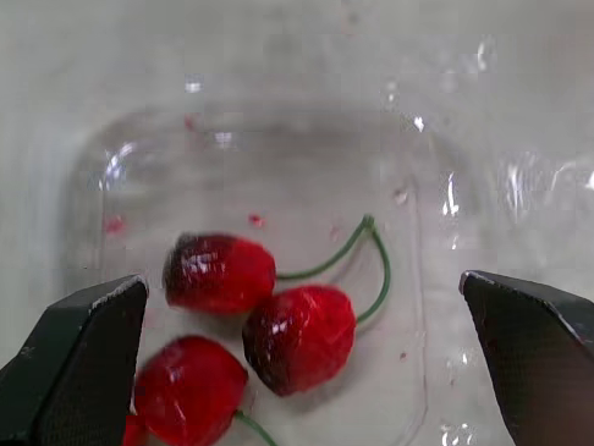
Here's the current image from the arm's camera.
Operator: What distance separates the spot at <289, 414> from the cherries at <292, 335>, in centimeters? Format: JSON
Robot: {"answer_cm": 2.7}
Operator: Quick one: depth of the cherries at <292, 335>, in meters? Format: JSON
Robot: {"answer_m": 0.129}
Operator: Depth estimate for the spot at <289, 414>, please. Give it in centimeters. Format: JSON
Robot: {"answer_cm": 13.8}
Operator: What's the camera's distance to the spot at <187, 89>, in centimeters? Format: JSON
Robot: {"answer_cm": 15.7}
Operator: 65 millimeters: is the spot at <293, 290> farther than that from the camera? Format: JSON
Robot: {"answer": true}
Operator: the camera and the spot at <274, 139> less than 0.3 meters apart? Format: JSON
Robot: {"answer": true}
